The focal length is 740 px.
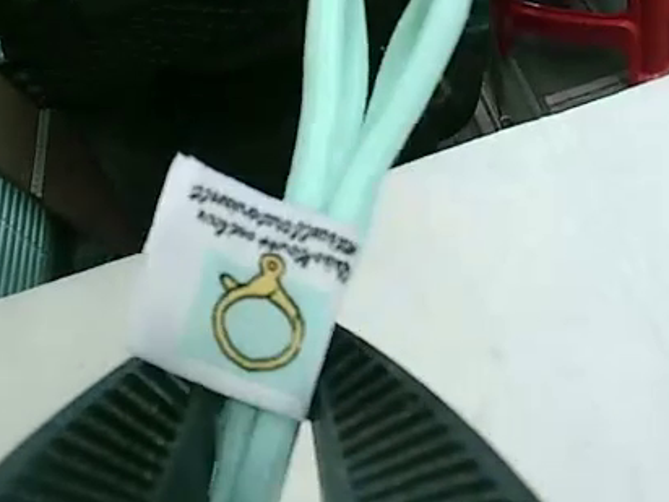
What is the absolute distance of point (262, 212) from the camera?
0.104 meters

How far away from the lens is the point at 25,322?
0.442 metres

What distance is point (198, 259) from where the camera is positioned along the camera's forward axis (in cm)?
10.5

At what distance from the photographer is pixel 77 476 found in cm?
8.9

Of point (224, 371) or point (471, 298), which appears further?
point (471, 298)

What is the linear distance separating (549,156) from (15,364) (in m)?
0.323

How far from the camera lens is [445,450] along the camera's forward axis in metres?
0.099

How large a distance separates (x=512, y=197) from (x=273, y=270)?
0.961ft

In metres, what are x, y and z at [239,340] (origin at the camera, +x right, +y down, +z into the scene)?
(-0.014, 0.013, 0.108)

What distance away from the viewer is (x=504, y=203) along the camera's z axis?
380 millimetres

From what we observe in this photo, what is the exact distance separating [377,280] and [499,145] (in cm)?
9.7

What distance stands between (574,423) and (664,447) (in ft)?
0.112

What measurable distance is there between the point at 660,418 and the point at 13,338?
0.347 metres

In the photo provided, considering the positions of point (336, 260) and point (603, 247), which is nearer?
point (336, 260)

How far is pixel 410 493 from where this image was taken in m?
0.092

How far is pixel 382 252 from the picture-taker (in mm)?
390

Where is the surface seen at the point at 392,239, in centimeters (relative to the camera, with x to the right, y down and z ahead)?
(3.0, -0.6, 39.1)

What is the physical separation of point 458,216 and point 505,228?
0.079 feet

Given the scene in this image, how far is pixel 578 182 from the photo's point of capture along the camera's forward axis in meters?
0.374

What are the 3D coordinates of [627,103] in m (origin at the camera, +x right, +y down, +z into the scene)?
(0.148, -0.075, 0.384)

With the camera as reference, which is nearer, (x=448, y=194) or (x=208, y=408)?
(x=208, y=408)
